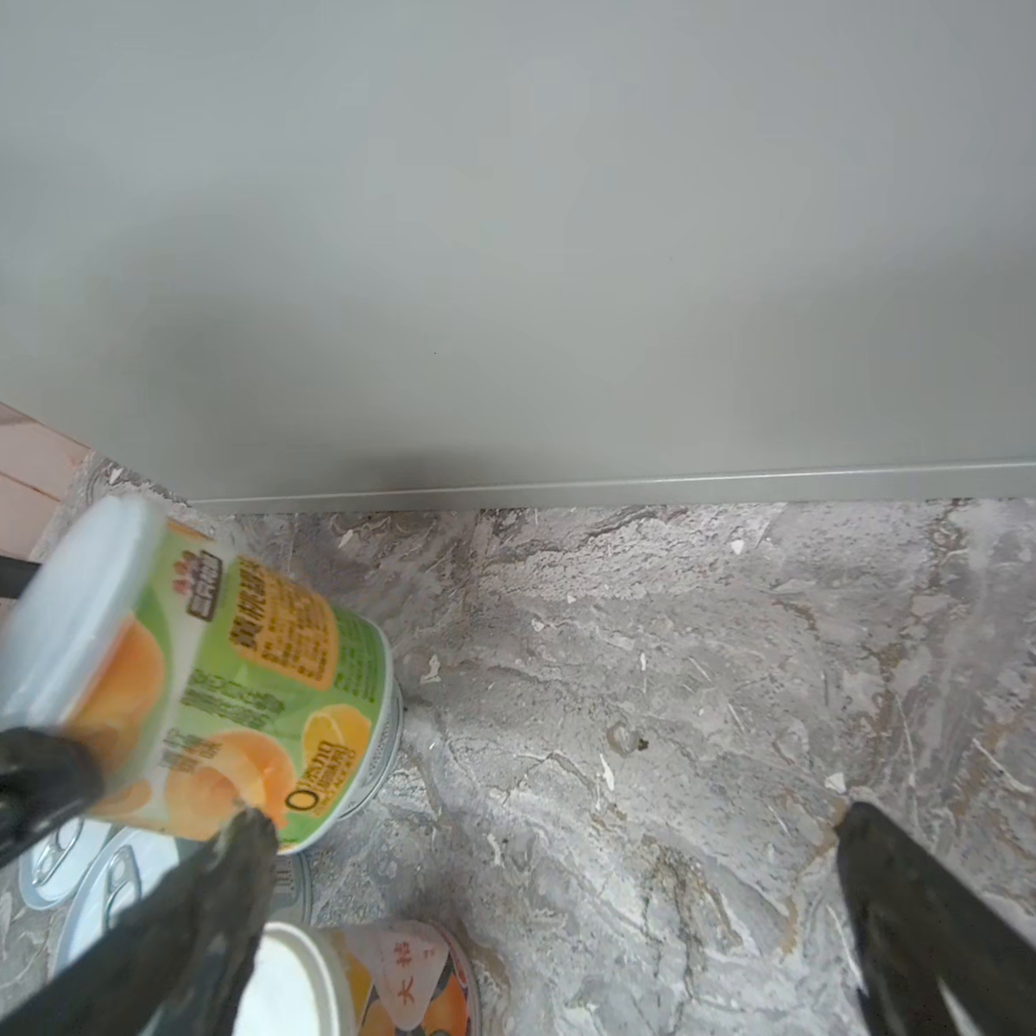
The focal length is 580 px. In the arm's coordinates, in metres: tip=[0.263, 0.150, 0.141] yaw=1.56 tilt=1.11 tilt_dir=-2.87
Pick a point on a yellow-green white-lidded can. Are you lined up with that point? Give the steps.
Yellow-green white-lidded can: pixel (262, 683)
Going straight down, the gripper lands at: (736, 869)
Gap right in the picture ≈ -0.089 m
Gap up in the picture ≈ 0.039 m
Picture right, in the arm's axes = (cos(yaw), sin(yaw)) = (cos(1.56), sin(1.56)) = (0.011, 1.000)
Picture up, in the arm's axes = (-sin(yaw), cos(yaw)) = (-1.000, 0.011)
Move = gap right · picture right + gap up · picture up = -0.089 · (0.011, 1.000) + 0.039 · (-1.000, 0.011) = (-0.040, -0.089) m
New position = tip + move = (0.263, 0.150) + (-0.040, -0.089) = (0.223, 0.061) m
Length of the move = √((-0.040)² + (-0.089)²) = 0.098 m
Lined up (within 0.02 m)? 0.098 ≥ 0.02, so no
